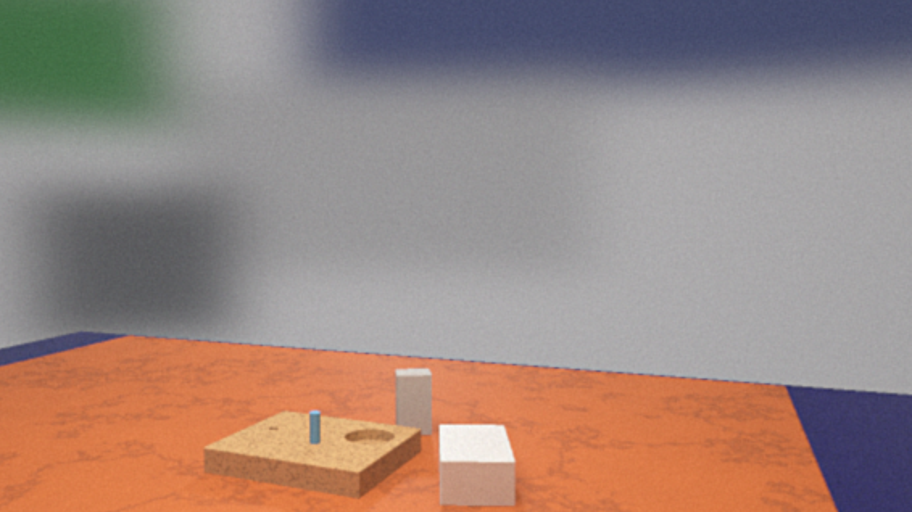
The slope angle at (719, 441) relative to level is 0°.
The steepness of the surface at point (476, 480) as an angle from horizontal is 90°.
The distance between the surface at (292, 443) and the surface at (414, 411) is 125 mm.
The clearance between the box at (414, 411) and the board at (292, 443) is 29 mm.
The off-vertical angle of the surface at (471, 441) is 90°.
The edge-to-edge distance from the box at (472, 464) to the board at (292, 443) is 25 mm.
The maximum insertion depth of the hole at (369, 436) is 9 mm.
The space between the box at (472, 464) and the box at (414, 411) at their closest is 75 mm.
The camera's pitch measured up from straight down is 86°.
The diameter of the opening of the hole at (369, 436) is 40 mm.
